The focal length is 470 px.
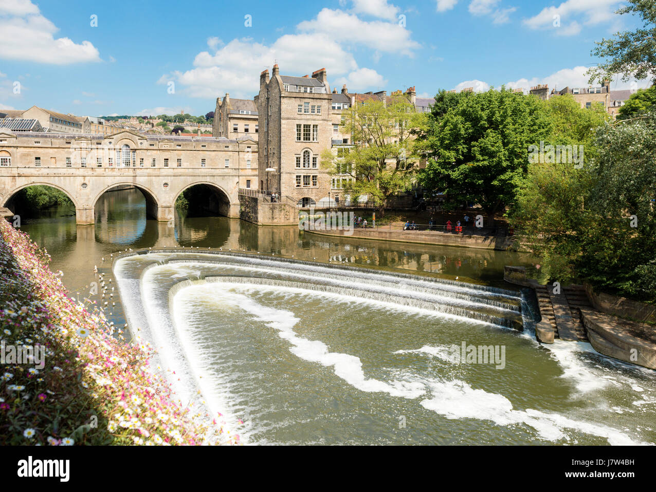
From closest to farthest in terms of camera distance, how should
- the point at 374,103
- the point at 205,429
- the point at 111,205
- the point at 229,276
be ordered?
1. the point at 205,429
2. the point at 229,276
3. the point at 374,103
4. the point at 111,205

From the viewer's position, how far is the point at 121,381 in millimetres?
8717

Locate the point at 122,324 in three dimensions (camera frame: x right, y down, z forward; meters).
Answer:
(-7.49, 2.86, 16.98)

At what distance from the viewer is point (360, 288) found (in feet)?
81.7

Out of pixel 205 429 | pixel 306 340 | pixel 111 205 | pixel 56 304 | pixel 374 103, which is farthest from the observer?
pixel 111 205

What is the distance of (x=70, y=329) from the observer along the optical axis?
10202 millimetres

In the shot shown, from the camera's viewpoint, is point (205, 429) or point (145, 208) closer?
point (205, 429)

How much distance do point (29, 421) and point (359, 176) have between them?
5193 cm

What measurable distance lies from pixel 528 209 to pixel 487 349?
1108 centimetres

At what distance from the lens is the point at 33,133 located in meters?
49.8

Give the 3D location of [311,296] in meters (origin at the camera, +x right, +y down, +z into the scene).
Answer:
(-0.83, 2.61, 24.03)

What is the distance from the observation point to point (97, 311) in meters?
18.0

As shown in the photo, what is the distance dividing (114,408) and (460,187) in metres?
39.0

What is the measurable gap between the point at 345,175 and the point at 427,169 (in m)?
14.4

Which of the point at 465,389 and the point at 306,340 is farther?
the point at 306,340

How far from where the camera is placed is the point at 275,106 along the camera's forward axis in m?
59.0

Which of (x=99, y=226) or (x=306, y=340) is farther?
(x=99, y=226)

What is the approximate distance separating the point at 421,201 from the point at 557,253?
33227 millimetres

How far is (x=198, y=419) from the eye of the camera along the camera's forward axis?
11.0 m

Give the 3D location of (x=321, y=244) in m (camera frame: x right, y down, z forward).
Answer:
(-0.58, -0.14, 42.00)

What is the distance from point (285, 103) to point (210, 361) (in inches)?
1844

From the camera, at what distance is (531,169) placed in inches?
1088

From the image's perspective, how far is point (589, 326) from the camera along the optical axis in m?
19.3
